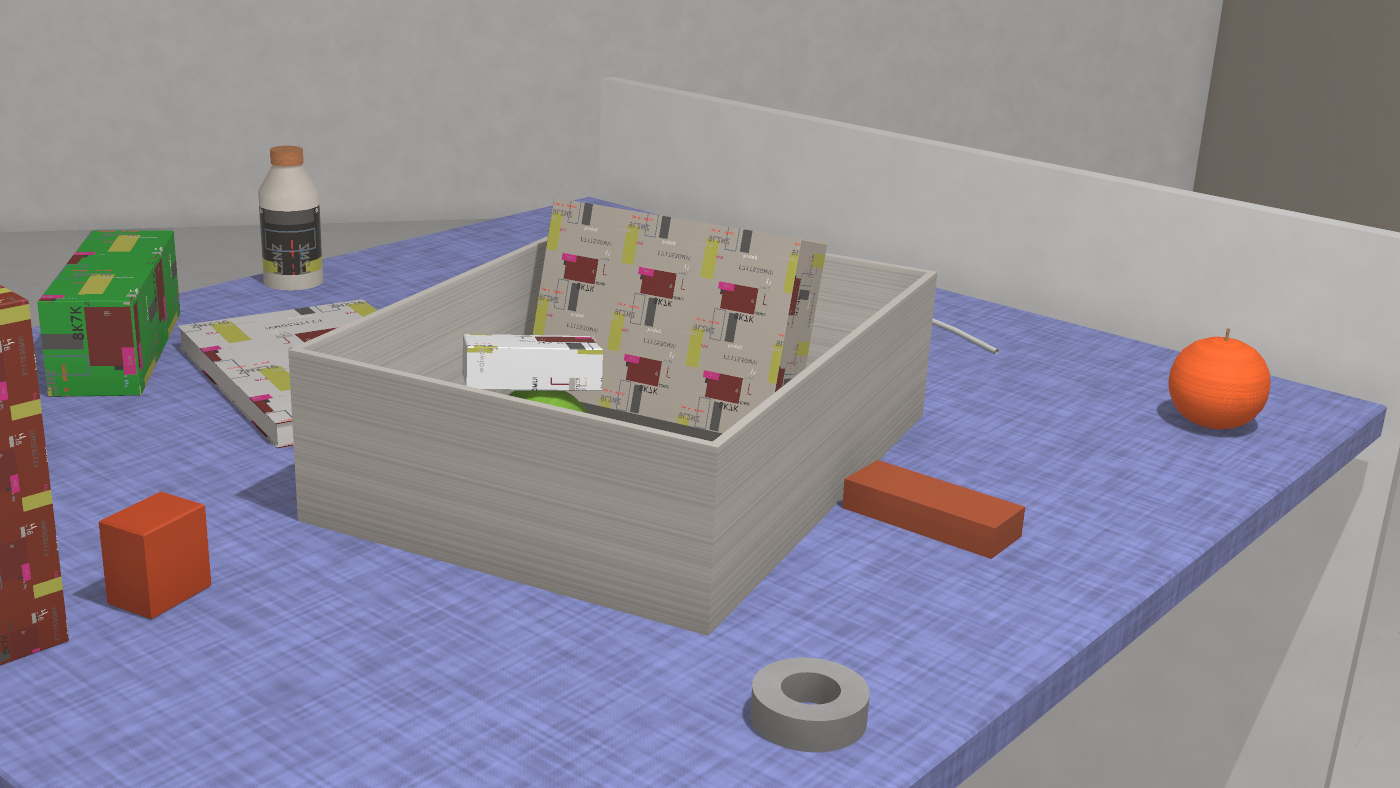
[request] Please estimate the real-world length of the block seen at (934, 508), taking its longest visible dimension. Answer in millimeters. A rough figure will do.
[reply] 125
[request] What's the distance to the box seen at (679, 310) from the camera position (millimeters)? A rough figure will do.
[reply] 1165
